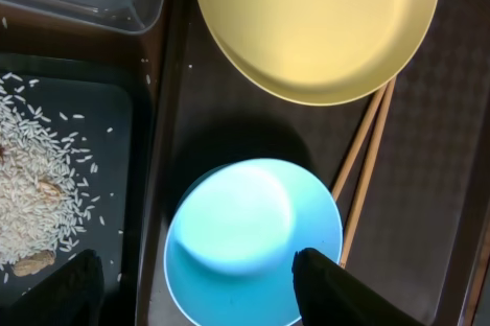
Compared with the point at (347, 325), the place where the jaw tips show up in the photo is higher.
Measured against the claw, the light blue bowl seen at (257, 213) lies right.
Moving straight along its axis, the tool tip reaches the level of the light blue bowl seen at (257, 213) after 14.0 centimeters.
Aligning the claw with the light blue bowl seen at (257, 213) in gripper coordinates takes 4.8 centimeters right and 8.8 centimeters down.
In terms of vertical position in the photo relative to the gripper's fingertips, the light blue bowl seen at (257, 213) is further up.
